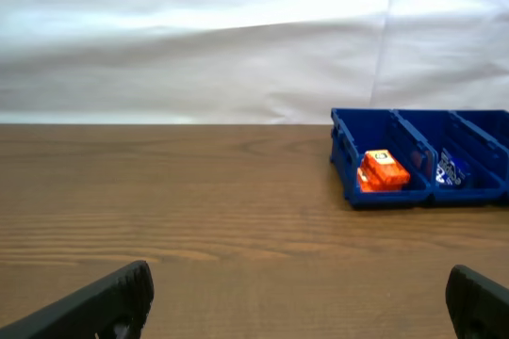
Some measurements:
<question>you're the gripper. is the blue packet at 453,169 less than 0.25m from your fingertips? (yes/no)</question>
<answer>No.</answer>
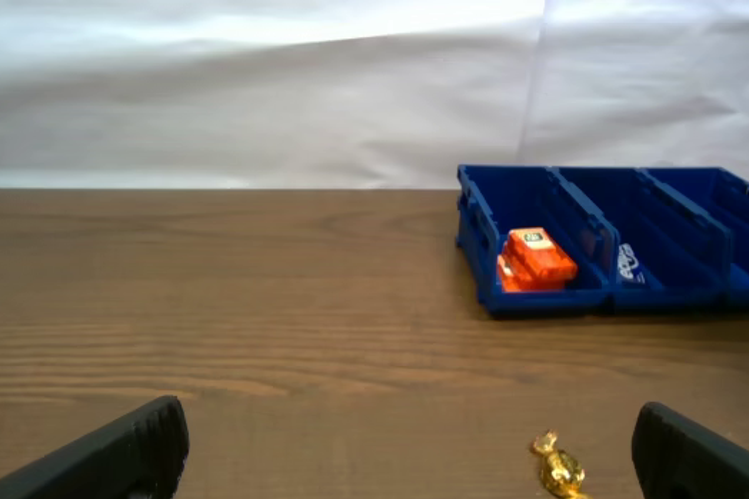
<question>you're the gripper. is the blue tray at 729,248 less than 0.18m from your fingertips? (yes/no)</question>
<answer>No.</answer>
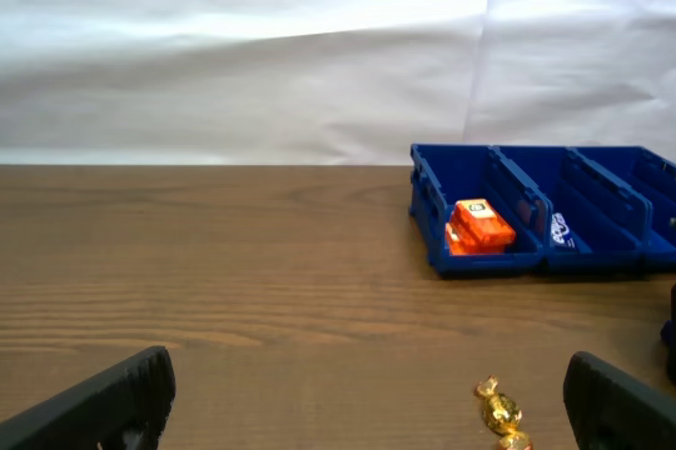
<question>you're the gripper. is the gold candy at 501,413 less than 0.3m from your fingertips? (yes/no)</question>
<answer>Yes.</answer>
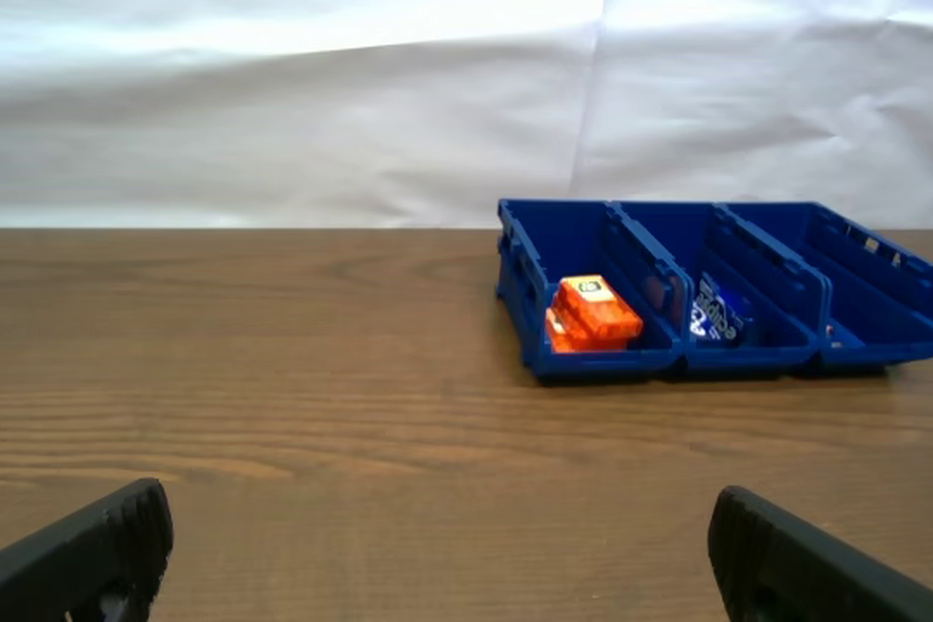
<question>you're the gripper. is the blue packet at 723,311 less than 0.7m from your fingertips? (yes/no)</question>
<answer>Yes.</answer>
